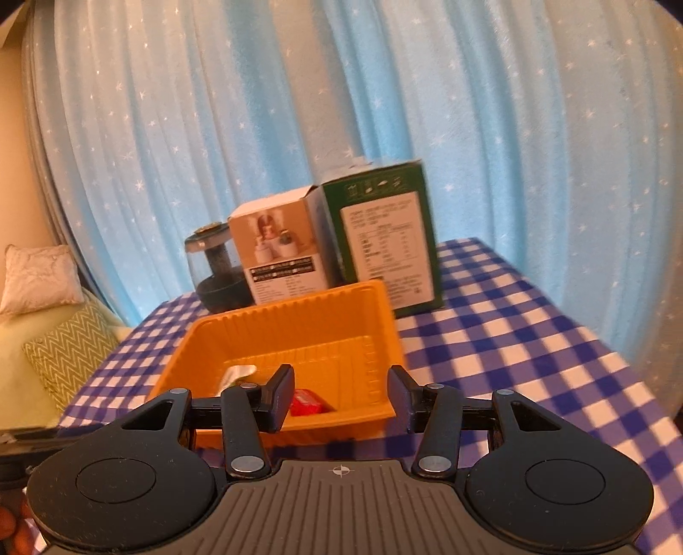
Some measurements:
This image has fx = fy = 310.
The spot at pixel (291, 132) appears at a camera distance of 74 centimeters.
Comparing the spot at pixel (134, 173) and the spot at pixel (487, 193), the smaller distance from the camera belongs to the spot at pixel (487, 193).
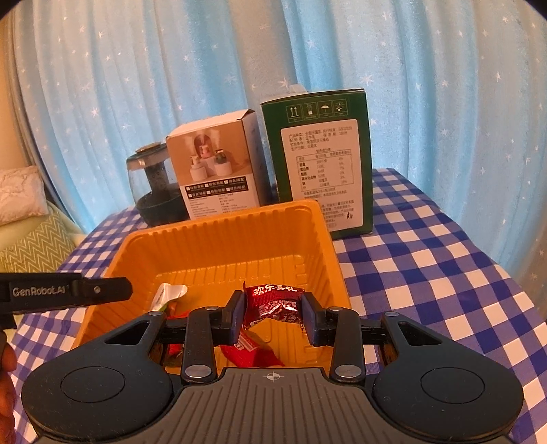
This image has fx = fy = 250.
The spot at pixel (129, 63) appears at a camera distance of 58 centimeters.
Comparing the spot at pixel (145, 190) and the spot at pixel (72, 364), the smaller distance from the camera belongs to the spot at pixel (72, 364).
